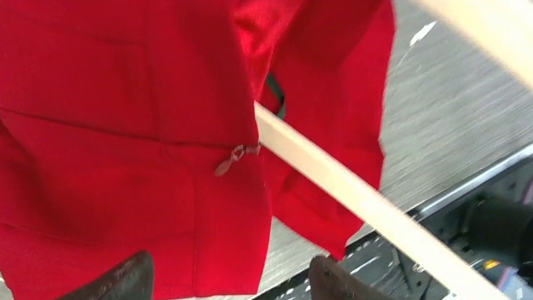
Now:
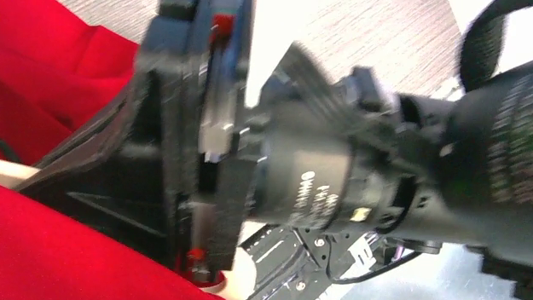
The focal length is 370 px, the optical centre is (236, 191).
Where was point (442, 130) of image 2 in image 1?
out of view
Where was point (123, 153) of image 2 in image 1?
moved
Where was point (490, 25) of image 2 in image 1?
moved
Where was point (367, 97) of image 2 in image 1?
moved
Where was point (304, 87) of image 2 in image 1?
out of view
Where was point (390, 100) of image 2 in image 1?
out of view
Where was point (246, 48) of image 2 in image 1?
out of view
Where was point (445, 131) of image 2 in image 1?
out of view
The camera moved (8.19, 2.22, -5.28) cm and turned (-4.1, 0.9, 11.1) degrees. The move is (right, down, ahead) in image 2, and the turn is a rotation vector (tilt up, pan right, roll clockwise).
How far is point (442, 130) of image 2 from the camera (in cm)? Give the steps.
Same point in image 1: out of view, so can't triangulate
Depth: about 12.4 cm
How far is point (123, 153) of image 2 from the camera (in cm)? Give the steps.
Same point in image 1: it moved, so can't triangulate
Depth: about 11.7 cm
